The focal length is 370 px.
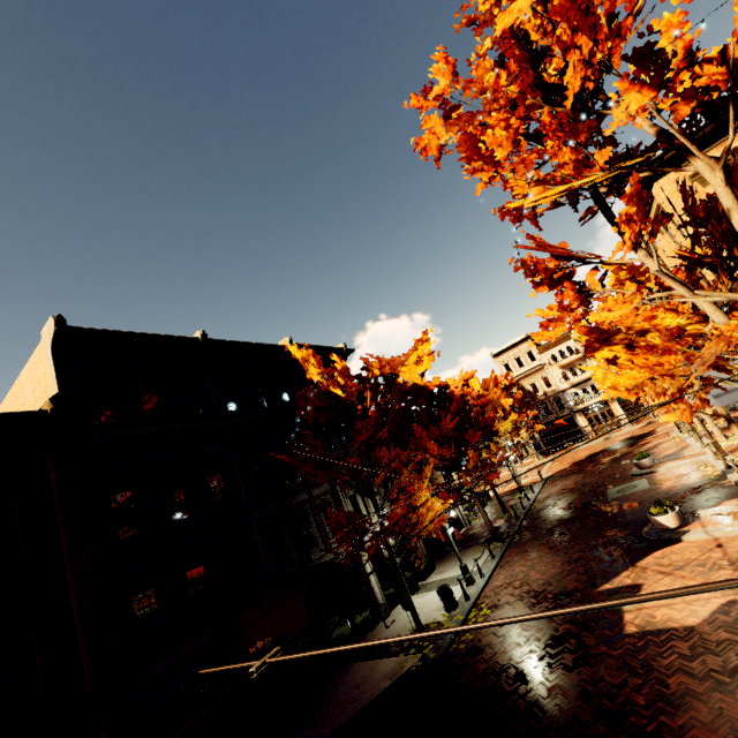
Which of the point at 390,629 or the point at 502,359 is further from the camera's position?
the point at 502,359

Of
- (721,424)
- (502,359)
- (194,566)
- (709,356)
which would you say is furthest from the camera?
(502,359)

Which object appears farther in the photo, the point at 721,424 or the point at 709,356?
the point at 721,424

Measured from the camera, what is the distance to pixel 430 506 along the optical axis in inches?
565

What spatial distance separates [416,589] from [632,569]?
9.79 meters

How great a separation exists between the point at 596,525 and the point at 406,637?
1905 cm

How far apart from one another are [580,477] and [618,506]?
31.7 ft

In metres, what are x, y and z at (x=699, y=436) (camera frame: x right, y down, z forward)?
(20.47, 4.18, 22.86)

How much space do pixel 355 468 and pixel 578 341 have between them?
40.9 metres

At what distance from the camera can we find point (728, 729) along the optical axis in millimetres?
6082

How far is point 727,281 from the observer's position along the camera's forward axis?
9.28 metres

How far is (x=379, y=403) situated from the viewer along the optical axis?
1334cm

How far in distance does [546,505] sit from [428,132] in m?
22.4

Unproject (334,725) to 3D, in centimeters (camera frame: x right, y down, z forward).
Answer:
(-98, 1024, 1059)

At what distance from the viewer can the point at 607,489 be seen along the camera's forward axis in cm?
2156

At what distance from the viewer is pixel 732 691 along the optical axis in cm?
667

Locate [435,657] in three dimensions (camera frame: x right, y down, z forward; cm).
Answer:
(211, 919, 1174)

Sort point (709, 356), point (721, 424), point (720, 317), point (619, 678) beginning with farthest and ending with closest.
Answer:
point (721, 424)
point (720, 317)
point (619, 678)
point (709, 356)

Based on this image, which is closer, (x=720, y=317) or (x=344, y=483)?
(x=720, y=317)

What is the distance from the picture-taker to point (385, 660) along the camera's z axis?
13.0 meters

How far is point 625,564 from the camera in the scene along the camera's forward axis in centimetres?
1254

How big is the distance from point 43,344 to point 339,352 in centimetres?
1471

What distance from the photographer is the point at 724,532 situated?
11.6 metres
